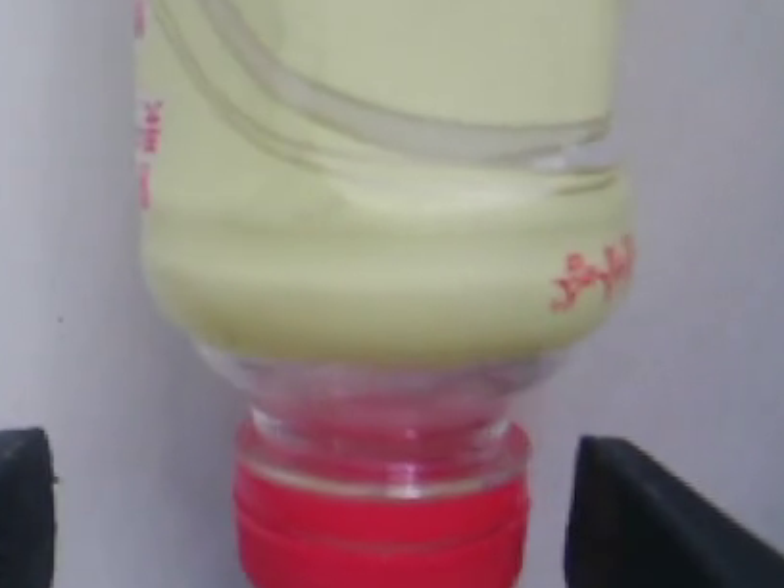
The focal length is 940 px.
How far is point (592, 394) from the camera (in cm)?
15.1
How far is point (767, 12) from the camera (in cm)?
13.7
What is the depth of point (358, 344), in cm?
9.8
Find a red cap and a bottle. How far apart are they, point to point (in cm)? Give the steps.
Red cap: pixel (367, 565), depth ≈ 10.8 cm
Bottle: pixel (385, 196), depth ≈ 9.6 cm
Gap in the image plane ≈ 4.1 cm
Depth gap = 10.8 − 9.6 = 1.2 cm
Total distance = √(gap in the image plane² + depth gap²) = √(4.1² + 1.2²) = 4.3 cm
